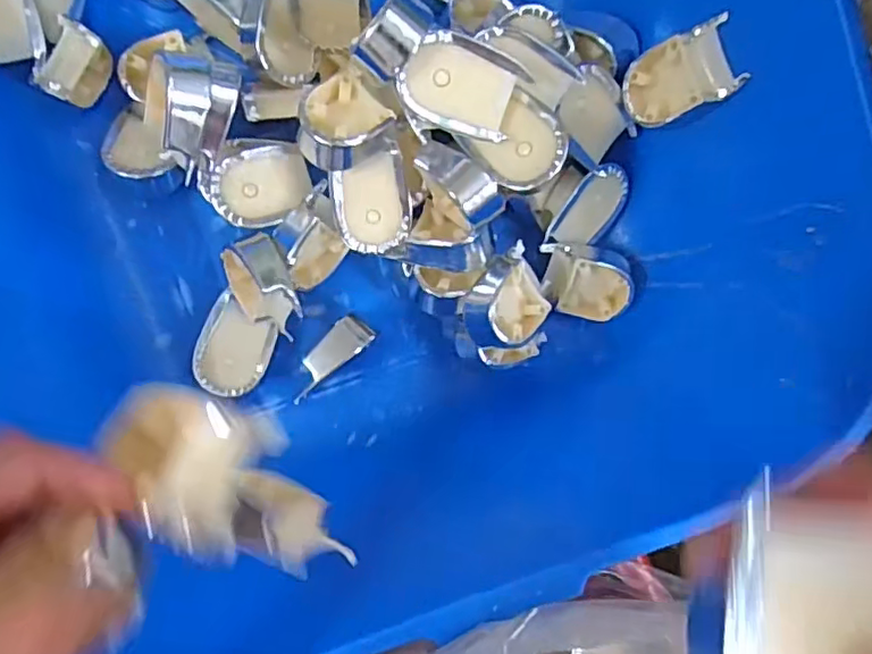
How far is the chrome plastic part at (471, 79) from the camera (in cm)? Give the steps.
Edges: (396, 72), (504, 118)
True size ~ 6.7 cm
Apparent size = sqrt((504 - 396)**2 + (118 - 72)**2) = 117 px
Focal length ~ 650 px
Distance from the camera = focal length * true size / apparent size = 650 * 6.7 / 117 = 37.2 cm
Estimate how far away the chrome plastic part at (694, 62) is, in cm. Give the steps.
Edges: (727, 12), (635, 123)
True size ~ 8.8 cm
Apparent size = sqrt((727 - 635)**2 + (123 - 12)**2) = 144 px
Distance from the camera = focal length * true size / apparent size = 650 * 8.8 / 144 = 39.7 cm
